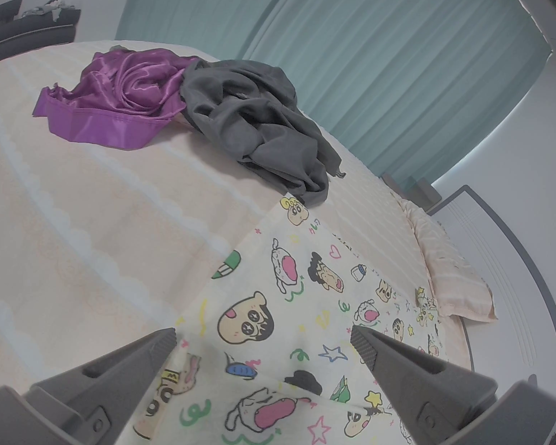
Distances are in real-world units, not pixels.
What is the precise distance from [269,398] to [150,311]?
0.324 feet

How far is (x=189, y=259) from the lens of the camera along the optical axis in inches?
5.44

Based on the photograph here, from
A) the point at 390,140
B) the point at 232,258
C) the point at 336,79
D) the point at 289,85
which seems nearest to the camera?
the point at 232,258

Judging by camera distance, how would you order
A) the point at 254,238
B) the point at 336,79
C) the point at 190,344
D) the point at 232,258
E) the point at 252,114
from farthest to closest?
the point at 336,79, the point at 252,114, the point at 254,238, the point at 232,258, the point at 190,344

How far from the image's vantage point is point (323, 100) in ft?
3.95

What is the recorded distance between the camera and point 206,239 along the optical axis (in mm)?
159

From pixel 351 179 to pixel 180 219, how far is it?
22.83 inches

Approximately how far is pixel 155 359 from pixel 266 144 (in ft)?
0.80

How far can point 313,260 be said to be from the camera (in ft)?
0.74

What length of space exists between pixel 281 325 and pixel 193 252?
9.8 cm

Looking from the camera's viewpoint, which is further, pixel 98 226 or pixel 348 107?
pixel 348 107

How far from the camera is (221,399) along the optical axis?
78 millimetres

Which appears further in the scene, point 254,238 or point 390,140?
point 390,140

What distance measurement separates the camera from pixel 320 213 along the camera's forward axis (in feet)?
1.03

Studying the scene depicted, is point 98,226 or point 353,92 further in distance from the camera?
point 353,92

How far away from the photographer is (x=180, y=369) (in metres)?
0.08

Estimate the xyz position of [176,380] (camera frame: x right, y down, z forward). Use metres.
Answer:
(-0.056, 0.087, 0.073)

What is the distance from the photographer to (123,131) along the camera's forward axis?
154 mm

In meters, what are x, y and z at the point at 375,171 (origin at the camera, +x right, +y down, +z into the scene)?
(0.801, -0.427, 1.431)

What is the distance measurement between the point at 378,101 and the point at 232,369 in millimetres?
1585

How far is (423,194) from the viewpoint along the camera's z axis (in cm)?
127.7

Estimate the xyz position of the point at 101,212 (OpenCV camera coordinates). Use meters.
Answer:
(-0.143, -0.012, 0.113)

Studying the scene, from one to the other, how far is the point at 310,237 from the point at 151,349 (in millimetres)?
214
